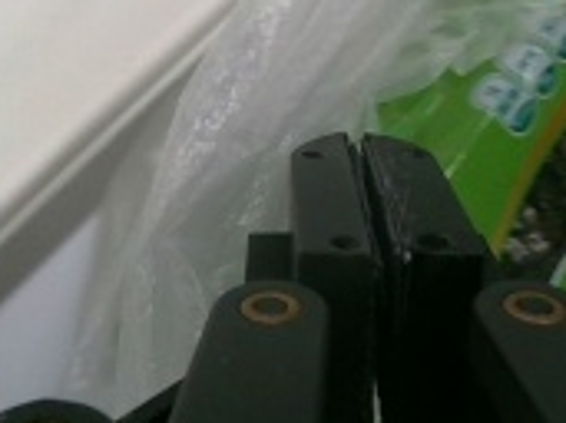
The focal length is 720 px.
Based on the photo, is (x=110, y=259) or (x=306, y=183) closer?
(x=306, y=183)

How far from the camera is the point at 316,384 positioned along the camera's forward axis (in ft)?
0.200

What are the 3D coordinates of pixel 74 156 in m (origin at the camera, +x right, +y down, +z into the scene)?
(-0.037, -0.010, 0.127)

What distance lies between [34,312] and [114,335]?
0.015 meters

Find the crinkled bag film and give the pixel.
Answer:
[279,71]

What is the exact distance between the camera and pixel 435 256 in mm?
75

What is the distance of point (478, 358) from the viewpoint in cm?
6.8

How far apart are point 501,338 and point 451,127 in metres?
0.067

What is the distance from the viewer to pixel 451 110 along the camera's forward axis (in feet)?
0.415

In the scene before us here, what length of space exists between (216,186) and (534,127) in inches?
2.49

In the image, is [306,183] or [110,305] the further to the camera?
[110,305]

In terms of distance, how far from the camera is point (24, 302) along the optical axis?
0.400 feet

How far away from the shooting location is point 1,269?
0.122m

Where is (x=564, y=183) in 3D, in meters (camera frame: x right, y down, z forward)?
(0.052, -0.005, 0.133)

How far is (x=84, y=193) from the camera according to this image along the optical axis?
0.415ft

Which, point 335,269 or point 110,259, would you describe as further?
point 110,259

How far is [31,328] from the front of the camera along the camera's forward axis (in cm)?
12.1

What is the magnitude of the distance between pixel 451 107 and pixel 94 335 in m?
0.073
